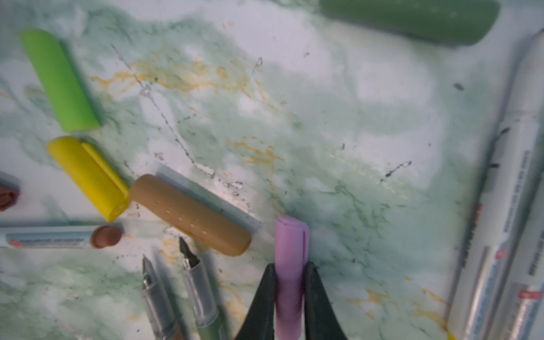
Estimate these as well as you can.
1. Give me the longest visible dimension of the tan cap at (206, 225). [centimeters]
5.8
